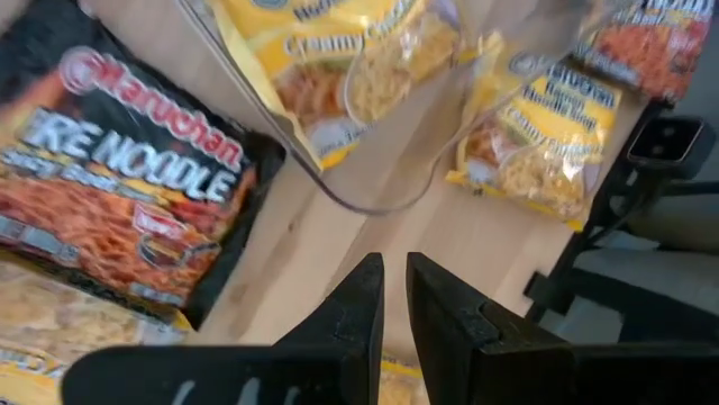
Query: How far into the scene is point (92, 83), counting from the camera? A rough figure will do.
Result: 179 mm
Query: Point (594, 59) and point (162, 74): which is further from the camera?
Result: point (594, 59)
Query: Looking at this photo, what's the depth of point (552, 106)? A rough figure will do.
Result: 258 mm
